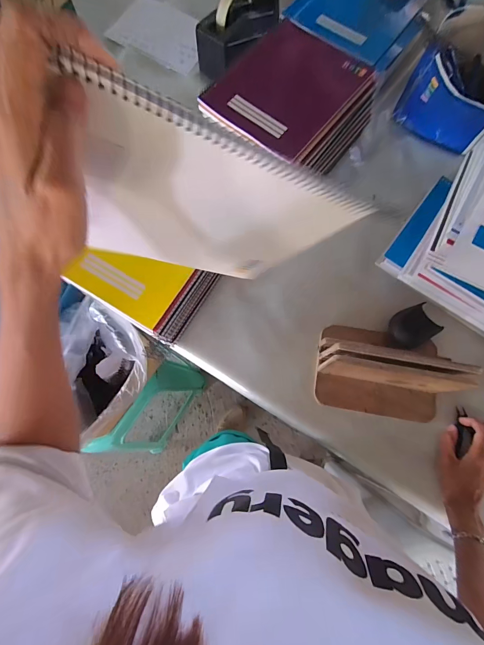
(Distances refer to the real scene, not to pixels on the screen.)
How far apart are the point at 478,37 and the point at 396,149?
0.21 metres

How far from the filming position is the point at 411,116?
2.072 feet

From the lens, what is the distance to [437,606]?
0.23 m

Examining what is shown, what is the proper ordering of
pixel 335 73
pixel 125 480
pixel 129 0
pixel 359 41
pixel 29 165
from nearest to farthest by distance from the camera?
pixel 29 165 < pixel 335 73 < pixel 359 41 < pixel 129 0 < pixel 125 480

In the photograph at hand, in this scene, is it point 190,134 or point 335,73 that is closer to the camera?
point 190,134

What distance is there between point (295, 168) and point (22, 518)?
30.5 cm

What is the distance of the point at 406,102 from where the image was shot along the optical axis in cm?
62.2

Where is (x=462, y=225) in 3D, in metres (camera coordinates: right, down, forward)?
(0.292, -0.129, 0.429)

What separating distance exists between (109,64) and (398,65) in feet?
2.32

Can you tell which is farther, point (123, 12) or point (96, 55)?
point (123, 12)

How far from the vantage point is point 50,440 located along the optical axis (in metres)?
0.29

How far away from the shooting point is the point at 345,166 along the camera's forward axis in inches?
25.10

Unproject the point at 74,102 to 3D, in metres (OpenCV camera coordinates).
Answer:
(-0.090, -0.117, 0.172)

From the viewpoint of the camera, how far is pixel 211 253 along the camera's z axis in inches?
14.66

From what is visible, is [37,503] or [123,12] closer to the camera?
[37,503]

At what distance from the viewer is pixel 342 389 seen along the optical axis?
20.99 inches

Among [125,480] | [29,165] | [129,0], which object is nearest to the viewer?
[29,165]

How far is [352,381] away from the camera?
537 mm

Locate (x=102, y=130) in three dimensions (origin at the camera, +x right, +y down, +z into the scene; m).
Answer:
(-0.087, -0.119, 0.200)

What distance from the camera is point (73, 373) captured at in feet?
2.05

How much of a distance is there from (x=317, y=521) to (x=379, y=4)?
91.4cm

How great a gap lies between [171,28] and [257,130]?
394 millimetres

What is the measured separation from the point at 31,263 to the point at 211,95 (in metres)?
0.48
